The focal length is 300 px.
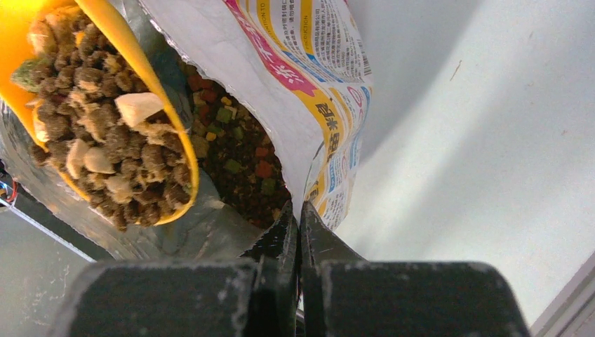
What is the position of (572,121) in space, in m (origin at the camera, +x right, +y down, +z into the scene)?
(0.312, -0.055, 0.342)

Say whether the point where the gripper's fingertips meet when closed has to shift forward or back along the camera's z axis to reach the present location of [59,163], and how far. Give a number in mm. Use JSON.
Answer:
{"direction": "back", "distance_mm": 34}

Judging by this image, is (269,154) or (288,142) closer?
(288,142)

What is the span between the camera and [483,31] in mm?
347

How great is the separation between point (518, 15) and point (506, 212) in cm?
23.1

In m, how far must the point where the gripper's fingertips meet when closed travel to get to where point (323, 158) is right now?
0.03

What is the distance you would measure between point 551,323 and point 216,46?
50.7 cm

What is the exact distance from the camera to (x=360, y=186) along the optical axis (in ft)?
1.34

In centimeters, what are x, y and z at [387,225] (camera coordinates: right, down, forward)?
(11.8, 7.7, 40.8)

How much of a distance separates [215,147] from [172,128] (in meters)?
0.20

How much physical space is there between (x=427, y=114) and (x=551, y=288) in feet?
0.88

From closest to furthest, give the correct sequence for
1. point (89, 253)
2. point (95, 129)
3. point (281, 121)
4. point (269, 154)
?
point (95, 129), point (281, 121), point (269, 154), point (89, 253)

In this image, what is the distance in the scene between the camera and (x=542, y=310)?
1.255 feet

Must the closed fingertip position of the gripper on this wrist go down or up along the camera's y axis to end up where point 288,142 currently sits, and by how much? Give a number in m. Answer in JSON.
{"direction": "up", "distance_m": 0.029}

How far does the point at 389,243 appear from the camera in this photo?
1.348 feet

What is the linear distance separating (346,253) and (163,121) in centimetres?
7.6

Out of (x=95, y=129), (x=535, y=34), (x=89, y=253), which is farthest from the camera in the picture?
(x=89, y=253)

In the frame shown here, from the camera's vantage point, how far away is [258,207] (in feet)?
0.94

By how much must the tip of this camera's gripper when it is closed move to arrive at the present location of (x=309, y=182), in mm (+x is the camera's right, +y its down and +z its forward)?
(5, -11, -9)

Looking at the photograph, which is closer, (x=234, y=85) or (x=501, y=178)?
(x=234, y=85)

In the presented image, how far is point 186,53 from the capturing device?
10.4 centimetres

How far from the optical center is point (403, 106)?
1.244 feet

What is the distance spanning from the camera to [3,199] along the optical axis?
21.38 inches

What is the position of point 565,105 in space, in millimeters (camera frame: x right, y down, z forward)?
(303, -72, 341)

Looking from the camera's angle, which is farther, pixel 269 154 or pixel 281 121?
pixel 269 154

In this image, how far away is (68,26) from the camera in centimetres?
11.6

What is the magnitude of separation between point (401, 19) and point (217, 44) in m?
0.32
